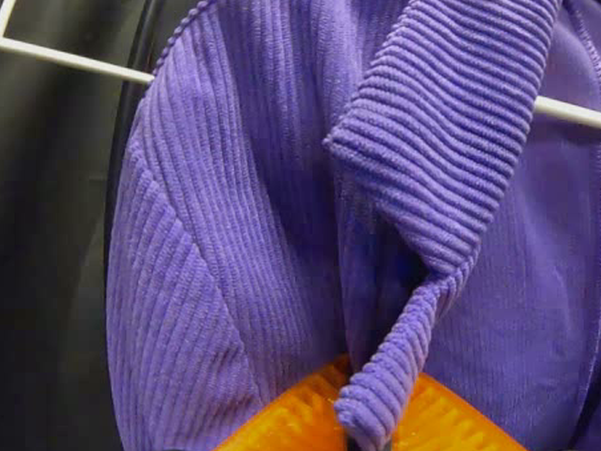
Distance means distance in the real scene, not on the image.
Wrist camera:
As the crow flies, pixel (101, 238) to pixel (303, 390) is 66 centimeters.
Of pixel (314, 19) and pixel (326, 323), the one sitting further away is pixel (326, 323).
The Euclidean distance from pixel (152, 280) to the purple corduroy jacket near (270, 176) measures 5 centimeters.
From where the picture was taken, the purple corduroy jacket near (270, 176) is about 13 centimeters away.
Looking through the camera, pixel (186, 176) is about 12 centimeters away.
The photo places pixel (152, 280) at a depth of 12 centimeters.
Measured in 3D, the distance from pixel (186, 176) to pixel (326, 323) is 7 centimeters.
